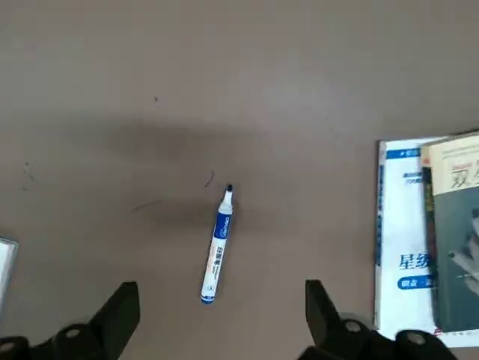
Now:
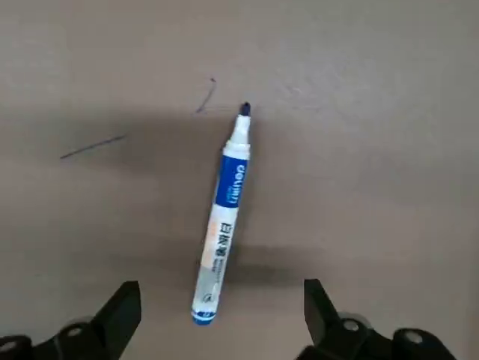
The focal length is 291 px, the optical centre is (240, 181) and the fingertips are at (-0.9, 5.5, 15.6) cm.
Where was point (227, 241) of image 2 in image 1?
[220, 257]
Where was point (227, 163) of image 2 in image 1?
[220, 216]
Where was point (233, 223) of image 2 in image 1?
[223, 247]
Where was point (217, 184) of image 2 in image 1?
[215, 227]
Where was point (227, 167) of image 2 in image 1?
[220, 218]
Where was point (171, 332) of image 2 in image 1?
[188, 309]
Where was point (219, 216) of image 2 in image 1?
[216, 243]
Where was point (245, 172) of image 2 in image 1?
[229, 221]
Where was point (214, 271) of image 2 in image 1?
[213, 273]
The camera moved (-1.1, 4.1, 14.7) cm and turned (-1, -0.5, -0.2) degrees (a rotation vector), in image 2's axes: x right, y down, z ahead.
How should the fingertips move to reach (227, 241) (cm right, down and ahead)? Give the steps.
In image 1: (220, 257)
Lens distortion: small
With the camera's turn undone = (220, 257) rotated by (1, 0.5, 0.2) degrees = (222, 251)
Parallax in y = 251 - 241 = 10 px
Pixels from centre = 251 - 181 = 70 px
Depth = (focal length * move down - pixels from centre * move ahead) / parallax = (291 * 4.1 - 70 * 14.7) / 10 = (1193.1 - 1029) / 10 = 164.1 / 10 = 16.4 cm
Right of the camera = (x - centre x) * depth / focal length = (227 - 240) * 16.4 / 291 = -0.7 cm
Down from the camera = (y - centre y) * depth / focal length = (241 - 181) * 16.4 / 291 = 3.4 cm
From the fingertips = (right, down, depth) - fingertips = (-0.7, 3.4, 16.4) - (-0.9, 5.5, 15.6) = (0.2, -2.1, 0.8) cm
Is that point where the fingertips would close? no
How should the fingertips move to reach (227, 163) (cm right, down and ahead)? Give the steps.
In image 1: (220, 216)
Lens distortion: small
With the camera's turn undone = (220, 216) rotated by (1, 0.5, 0.2) degrees = (222, 211)
Parallax in y = 211 - 163 = 48 px
Pixels from centre = 211 - 181 = 30 px
Depth = (focal length * move down - pixels from centre * move ahead) / parallax = (291 * 4.1 - 30 * 14.7) / 48 = (1193.1 - 441) / 48 = 752.1 / 48 = 15.7 cm
Right of the camera = (x - centre x) * depth / focal length = (227 - 240) * 15.7 / 291 = -0.7 cm
Down from the camera = (y - centre y) * depth / focal length = (163 - 181) * 15.7 / 291 = -1.0 cm
From the fingertips = (right, down, depth) - fingertips = (-0.7, -1.0, 15.7) - (-0.9, 5.5, 15.6) = (0.2, -6.5, 0.1) cm
Is that point where the fingertips would close? no
